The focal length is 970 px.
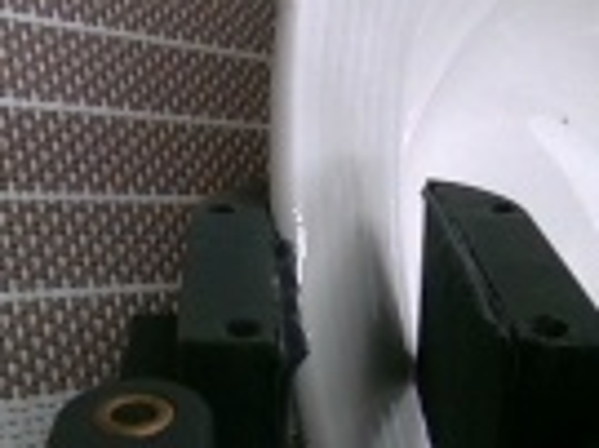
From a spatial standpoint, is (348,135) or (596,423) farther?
(348,135)

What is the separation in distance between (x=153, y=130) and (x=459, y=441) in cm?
7.1

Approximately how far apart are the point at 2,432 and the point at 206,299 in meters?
0.042

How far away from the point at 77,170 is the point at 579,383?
7.6 centimetres

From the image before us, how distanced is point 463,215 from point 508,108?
98 mm

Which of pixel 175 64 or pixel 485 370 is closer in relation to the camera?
pixel 485 370

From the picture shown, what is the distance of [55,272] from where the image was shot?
12.0 centimetres

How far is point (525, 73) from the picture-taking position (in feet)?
0.631

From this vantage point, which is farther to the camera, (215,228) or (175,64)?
(175,64)

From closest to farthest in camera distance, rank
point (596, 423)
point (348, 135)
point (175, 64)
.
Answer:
1. point (596, 423)
2. point (348, 135)
3. point (175, 64)

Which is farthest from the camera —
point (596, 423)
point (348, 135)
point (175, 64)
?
point (175, 64)

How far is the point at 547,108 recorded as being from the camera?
0.199 m

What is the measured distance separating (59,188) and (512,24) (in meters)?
0.101

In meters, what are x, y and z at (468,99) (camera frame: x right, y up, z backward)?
(0.031, 0.023, -0.179)

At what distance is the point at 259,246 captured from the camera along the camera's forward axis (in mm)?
89

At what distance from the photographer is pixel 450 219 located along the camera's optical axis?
0.097 metres

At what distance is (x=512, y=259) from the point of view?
0.088 metres

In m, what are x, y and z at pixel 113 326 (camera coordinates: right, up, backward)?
(-0.024, -0.013, -0.124)

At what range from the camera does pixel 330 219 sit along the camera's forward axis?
0.314ft

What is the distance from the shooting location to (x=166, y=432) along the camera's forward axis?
0.069 meters

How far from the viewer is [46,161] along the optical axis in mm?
124

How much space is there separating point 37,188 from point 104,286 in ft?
0.050

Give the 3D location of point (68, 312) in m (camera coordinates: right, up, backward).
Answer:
(-0.029, -0.011, -0.120)
